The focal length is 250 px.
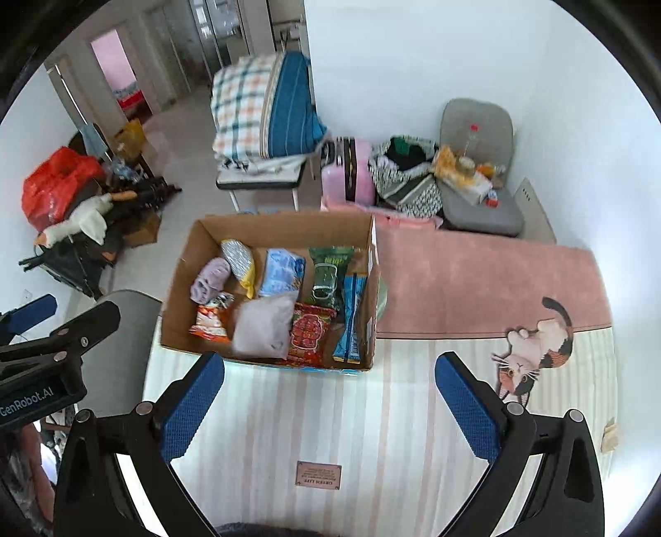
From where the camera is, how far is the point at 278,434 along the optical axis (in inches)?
14.64

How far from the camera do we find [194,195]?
5.624 feet

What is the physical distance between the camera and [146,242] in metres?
1.53

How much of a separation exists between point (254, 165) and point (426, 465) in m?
1.19

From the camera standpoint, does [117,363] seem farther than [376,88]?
No

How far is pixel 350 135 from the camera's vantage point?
110.9cm

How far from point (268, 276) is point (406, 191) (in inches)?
32.00

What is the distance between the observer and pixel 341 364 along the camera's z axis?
0.42 meters

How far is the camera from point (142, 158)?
1.50m

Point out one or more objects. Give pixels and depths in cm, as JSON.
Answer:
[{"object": "table cloth", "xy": [475, 281], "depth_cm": 47.3}, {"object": "blue packet", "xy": [350, 316], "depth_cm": 41.3}, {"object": "white pillow pack", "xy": [262, 328], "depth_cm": 37.8}, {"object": "red snack bag", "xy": [310, 334], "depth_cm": 40.3}, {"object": "open cardboard box", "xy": [198, 235], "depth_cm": 45.5}]

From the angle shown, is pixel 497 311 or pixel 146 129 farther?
pixel 146 129

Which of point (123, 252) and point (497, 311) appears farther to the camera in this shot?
point (123, 252)

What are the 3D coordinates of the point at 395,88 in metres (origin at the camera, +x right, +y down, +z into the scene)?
(0.292, -0.826, 0.838)

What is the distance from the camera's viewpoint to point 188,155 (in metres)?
2.03

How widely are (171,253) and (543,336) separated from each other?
1891 millimetres

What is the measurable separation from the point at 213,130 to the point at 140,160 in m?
0.99

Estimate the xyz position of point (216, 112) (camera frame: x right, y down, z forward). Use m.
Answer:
(-0.544, -0.816, 0.955)

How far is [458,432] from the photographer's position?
347 millimetres
